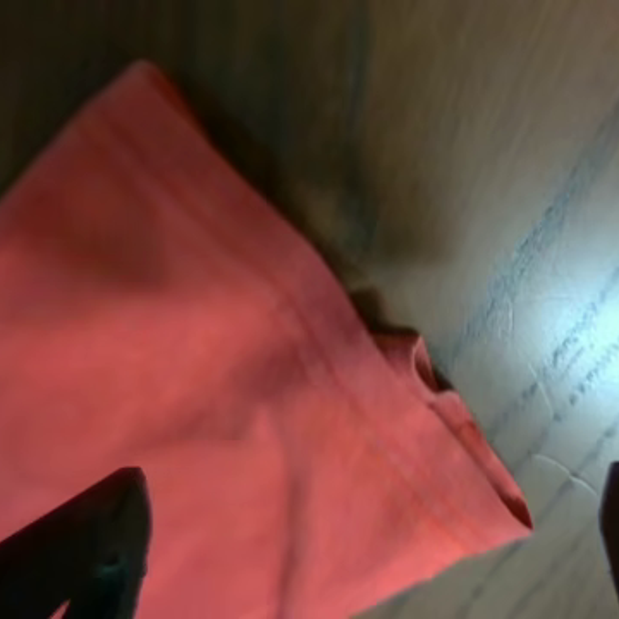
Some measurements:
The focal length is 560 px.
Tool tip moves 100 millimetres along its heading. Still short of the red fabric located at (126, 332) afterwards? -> no
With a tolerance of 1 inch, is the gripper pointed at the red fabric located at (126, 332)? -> no
